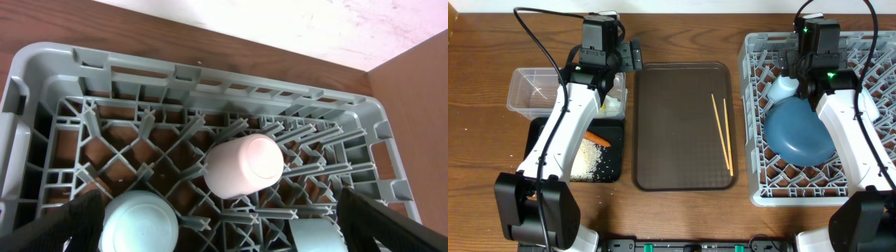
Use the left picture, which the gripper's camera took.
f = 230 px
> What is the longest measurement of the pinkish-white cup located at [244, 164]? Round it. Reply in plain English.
It comes to about 10 cm.
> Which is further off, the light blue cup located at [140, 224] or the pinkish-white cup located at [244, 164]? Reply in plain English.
The pinkish-white cup is further.
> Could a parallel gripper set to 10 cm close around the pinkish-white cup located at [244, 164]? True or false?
true
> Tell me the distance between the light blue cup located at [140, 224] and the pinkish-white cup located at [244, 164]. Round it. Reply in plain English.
roughly 11 cm
